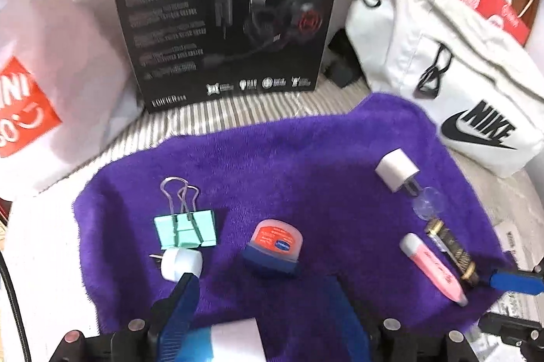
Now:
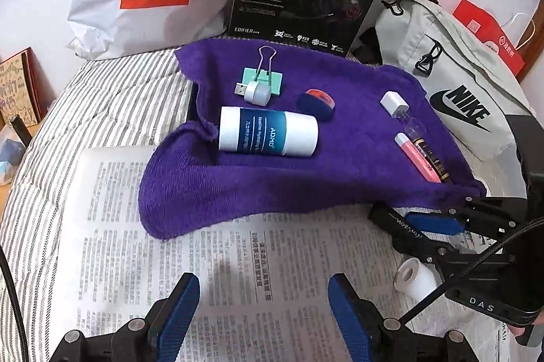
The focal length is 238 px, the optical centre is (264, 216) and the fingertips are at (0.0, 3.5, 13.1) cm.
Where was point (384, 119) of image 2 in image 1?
[384, 207]
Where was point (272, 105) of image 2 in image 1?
[209, 269]
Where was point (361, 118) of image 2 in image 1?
[349, 230]
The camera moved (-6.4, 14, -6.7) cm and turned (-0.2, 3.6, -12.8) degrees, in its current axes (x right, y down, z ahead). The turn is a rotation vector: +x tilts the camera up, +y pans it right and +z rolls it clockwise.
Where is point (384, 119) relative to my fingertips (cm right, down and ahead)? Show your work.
In image 1: (384, 207)
Lens distortion: too large to triangulate
Depth by eye ≈ 26.4 cm
Right of the camera ≈ 15.7 cm
Down from the camera ≈ -12.7 cm
From the fingertips = (right, down, depth) - fingertips = (15.7, -12.7, 26.4) - (0.0, 3.5, 13.1) = (15.7, -16.2, 13.3) cm
Between the fingers? no
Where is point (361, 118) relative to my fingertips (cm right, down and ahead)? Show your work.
In image 1: (349, 230)
Lens distortion: too large to triangulate
Depth by eye ≈ 25.1 cm
Right of the camera ≈ 11.7 cm
Down from the camera ≈ -11.7 cm
From the fingertips = (right, down, depth) - fingertips = (11.7, -11.7, 25.1) - (0.0, 3.5, 13.1) = (11.7, -15.2, 12.0) cm
Between the fingers? no
